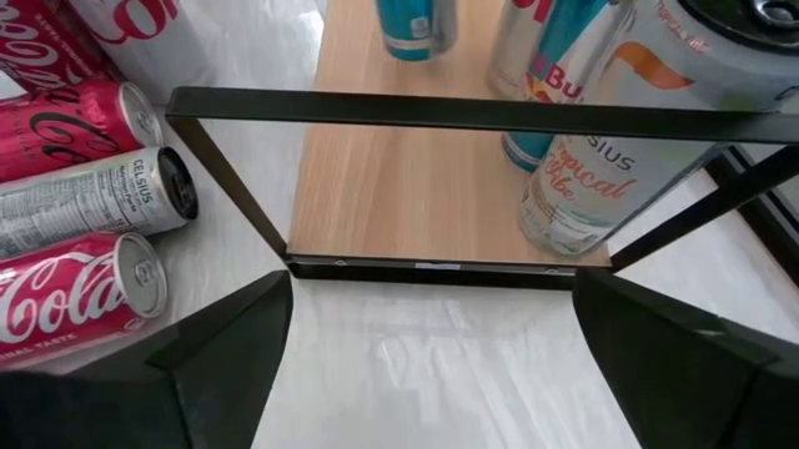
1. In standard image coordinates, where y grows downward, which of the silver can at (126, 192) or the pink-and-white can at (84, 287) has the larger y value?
The pink-and-white can
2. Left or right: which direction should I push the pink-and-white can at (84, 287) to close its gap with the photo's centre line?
Right
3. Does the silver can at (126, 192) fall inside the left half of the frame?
Yes
